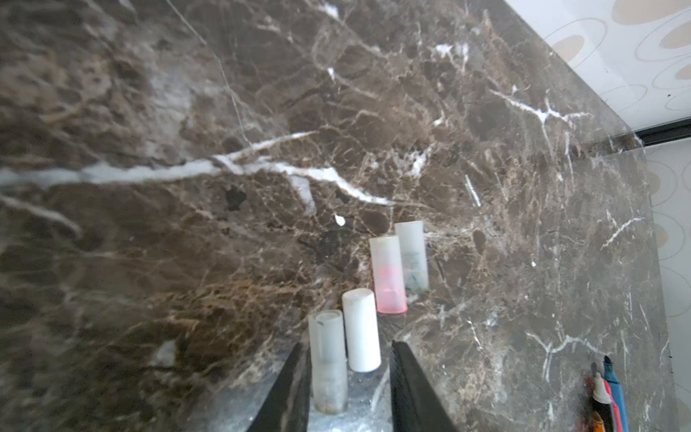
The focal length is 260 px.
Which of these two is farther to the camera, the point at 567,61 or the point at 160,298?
the point at 567,61

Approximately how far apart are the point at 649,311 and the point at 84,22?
73.3 cm

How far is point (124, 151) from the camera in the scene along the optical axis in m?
0.089

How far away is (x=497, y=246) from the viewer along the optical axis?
20.5cm

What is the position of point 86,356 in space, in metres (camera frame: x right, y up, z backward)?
(-0.079, -0.040, -0.081)

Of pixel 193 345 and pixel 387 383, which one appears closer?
pixel 193 345

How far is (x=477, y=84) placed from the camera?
0.210m

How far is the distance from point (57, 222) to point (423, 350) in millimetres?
170

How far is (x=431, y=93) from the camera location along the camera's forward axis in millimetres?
178

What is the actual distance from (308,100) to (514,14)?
27.1 centimetres

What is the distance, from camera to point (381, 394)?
137 millimetres

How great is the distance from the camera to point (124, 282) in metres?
0.087

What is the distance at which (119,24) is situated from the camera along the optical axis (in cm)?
9.1

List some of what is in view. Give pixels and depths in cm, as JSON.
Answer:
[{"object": "pink-tinted cap", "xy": [388, 275], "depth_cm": 13.2}, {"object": "white cap", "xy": [360, 331], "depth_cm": 11.7}, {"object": "translucent cap", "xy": [328, 364], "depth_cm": 11.2}]

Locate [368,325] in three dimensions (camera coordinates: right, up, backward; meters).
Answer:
(0.011, -0.046, -0.119)

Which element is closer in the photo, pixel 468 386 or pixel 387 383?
pixel 387 383

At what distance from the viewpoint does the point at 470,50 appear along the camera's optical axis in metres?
0.208

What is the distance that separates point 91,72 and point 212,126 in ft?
0.122
